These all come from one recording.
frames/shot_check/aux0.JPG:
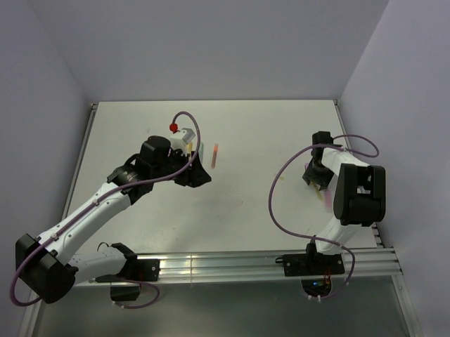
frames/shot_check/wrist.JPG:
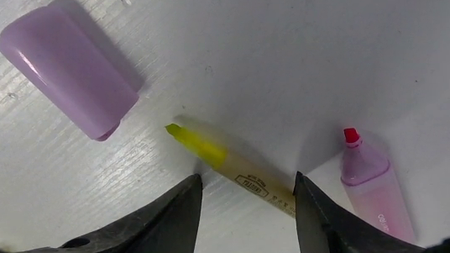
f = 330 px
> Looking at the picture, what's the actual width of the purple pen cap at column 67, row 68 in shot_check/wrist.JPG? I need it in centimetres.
About 2.2cm.
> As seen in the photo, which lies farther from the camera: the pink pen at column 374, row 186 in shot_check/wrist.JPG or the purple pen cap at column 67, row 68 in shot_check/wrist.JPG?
The pink pen is the more distant one.
